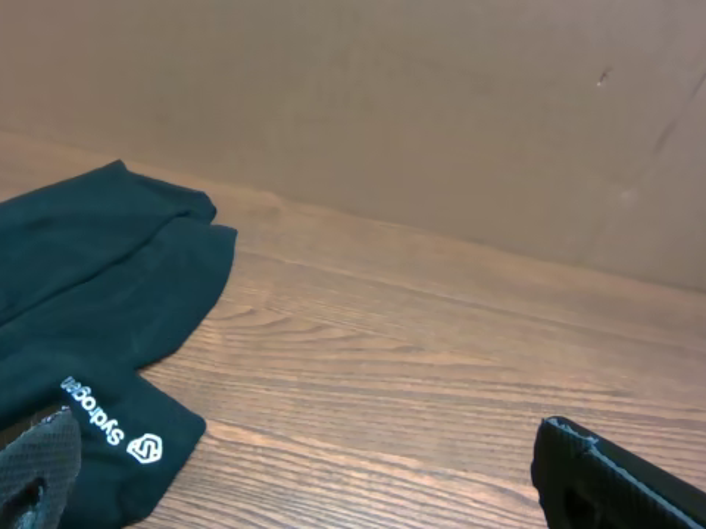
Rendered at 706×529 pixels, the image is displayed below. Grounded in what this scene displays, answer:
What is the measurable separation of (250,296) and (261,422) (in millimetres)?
137

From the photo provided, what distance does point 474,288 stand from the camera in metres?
0.533

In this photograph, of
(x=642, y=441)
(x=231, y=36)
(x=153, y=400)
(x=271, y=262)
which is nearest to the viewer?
(x=153, y=400)

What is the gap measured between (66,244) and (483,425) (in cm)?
36.1

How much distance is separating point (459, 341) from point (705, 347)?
313mm

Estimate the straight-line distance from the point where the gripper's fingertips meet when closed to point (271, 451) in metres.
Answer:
0.209

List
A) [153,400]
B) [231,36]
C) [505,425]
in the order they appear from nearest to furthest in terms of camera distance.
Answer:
1. [153,400]
2. [505,425]
3. [231,36]

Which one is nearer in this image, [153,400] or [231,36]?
[153,400]

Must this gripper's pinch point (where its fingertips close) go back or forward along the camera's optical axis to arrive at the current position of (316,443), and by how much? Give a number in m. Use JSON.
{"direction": "forward", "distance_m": 0.204}

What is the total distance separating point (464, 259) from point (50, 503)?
21.42 inches

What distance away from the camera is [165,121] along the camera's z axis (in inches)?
22.12

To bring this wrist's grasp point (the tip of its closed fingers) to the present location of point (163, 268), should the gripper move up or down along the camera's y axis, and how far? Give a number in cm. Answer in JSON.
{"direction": "up", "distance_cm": 3.1}

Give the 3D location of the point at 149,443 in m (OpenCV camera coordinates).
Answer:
(-0.110, 0.097, 0.248)

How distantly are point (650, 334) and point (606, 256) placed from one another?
0.474 feet

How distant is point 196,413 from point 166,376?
3.6cm

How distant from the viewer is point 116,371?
266 mm

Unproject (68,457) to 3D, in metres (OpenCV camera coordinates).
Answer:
(-0.055, 0.038, 0.087)

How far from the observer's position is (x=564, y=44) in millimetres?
515

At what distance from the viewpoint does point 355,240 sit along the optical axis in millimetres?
562

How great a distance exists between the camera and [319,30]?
505 mm

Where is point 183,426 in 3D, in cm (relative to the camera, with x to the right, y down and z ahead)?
(-9.7, 9.3, 26.4)

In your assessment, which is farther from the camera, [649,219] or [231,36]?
[649,219]

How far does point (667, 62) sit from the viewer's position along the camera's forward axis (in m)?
0.527

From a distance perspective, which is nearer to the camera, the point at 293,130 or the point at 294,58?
the point at 294,58

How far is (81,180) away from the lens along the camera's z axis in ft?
1.590

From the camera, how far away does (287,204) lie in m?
0.595

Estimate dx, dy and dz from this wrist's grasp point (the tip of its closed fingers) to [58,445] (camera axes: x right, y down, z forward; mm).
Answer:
(-45, 0, -11)
